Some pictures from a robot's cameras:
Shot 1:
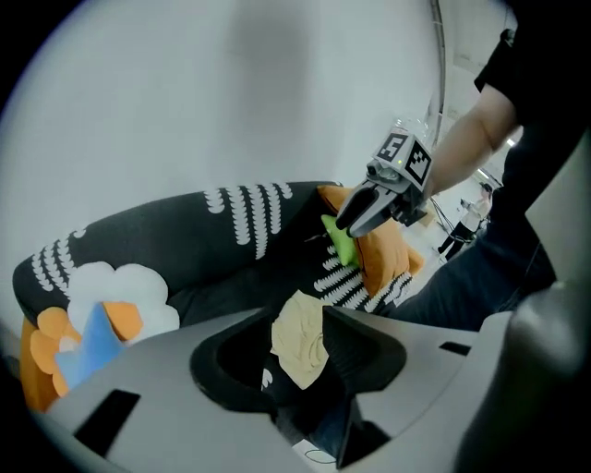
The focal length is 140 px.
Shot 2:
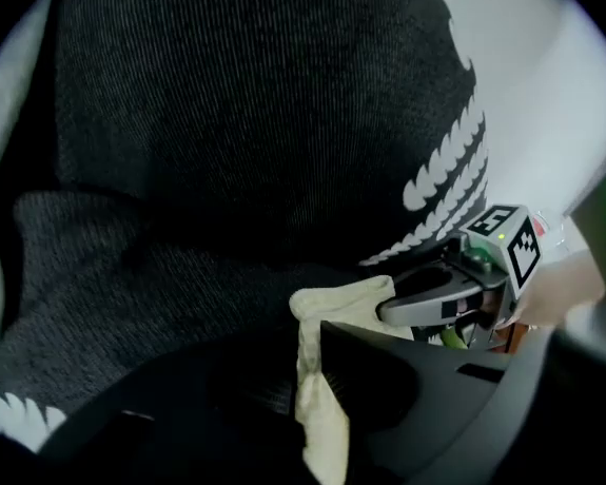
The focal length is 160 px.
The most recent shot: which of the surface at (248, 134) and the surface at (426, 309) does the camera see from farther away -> The surface at (426, 309)
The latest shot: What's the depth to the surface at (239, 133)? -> 7.1 cm
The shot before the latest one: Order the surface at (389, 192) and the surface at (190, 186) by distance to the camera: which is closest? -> The surface at (389, 192)
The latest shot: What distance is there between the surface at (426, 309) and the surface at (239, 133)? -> 19.4 cm
